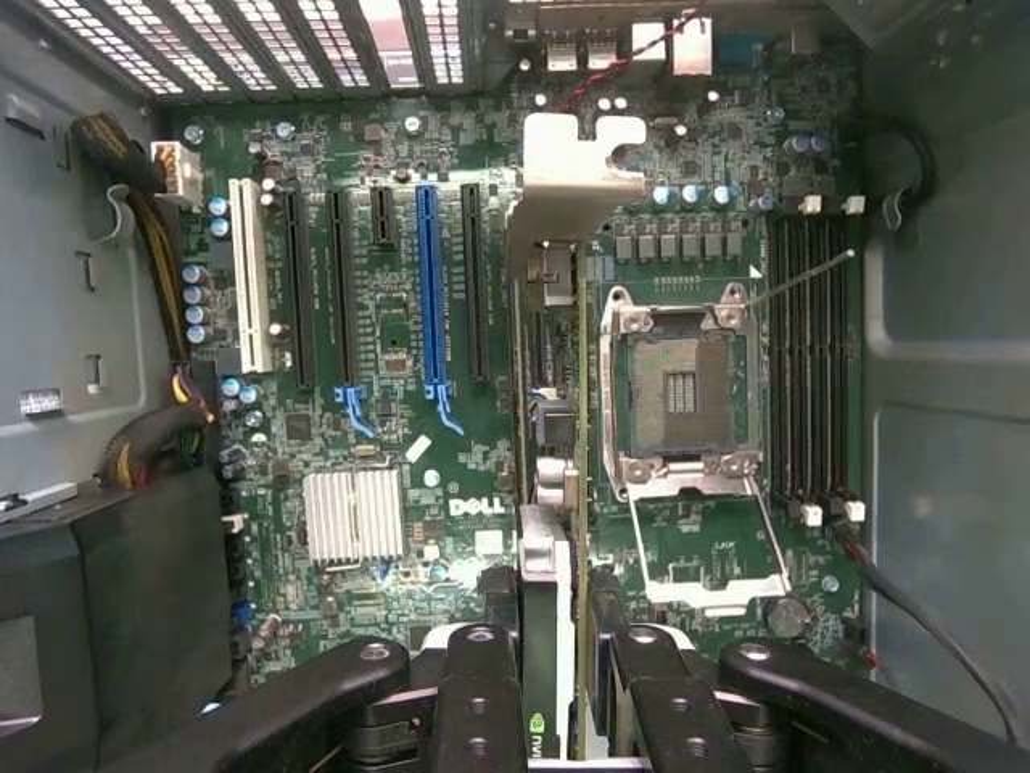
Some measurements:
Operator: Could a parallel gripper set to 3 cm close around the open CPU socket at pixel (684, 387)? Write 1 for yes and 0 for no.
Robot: 0
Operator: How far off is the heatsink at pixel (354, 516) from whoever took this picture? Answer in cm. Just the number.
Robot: 29.7
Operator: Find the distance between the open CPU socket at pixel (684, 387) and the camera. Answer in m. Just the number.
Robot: 0.303
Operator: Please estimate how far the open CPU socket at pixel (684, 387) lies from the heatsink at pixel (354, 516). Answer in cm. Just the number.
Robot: 16.8
